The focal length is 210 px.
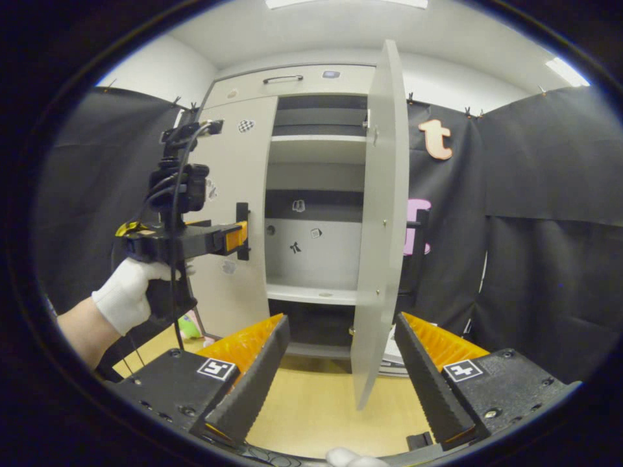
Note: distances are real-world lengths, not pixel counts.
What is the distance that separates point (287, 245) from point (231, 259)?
1.079 feet

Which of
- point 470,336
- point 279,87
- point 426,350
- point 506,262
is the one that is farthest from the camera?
point 470,336

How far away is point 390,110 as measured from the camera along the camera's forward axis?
0.677 feet

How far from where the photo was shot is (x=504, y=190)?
2.218ft

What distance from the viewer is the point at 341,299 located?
52.5 centimetres

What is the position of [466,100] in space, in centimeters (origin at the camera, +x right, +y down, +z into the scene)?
(92.3, -99.0, 77.3)

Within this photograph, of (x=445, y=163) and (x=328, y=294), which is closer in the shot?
(x=328, y=294)

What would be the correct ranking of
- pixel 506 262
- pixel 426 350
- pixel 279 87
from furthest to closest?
pixel 506 262 > pixel 279 87 > pixel 426 350

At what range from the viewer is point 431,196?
0.89 m

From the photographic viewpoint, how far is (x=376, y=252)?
29.0 cm

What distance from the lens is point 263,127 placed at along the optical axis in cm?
44.8

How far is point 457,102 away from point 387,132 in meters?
1.23

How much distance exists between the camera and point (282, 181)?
30.01 inches

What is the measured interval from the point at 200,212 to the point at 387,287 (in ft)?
1.62

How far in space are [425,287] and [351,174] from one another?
752mm

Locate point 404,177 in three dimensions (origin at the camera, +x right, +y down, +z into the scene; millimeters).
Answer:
(94, -67, 192)

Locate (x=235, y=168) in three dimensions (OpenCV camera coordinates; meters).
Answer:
(-0.190, -0.180, 0.469)

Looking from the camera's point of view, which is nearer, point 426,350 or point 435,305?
point 426,350

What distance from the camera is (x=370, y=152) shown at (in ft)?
1.25

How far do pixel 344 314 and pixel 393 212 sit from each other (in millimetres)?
769

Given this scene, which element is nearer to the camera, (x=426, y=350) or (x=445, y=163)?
(x=426, y=350)

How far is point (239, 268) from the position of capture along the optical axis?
0.50 m

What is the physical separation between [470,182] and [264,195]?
3.346ft
